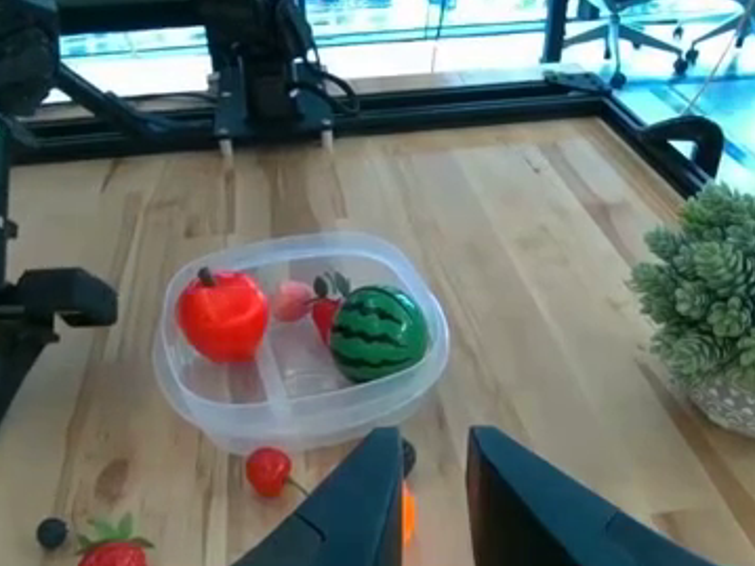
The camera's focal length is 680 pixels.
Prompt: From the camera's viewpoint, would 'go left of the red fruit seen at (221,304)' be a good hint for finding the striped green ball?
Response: No

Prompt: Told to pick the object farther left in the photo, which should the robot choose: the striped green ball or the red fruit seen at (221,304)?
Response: The red fruit

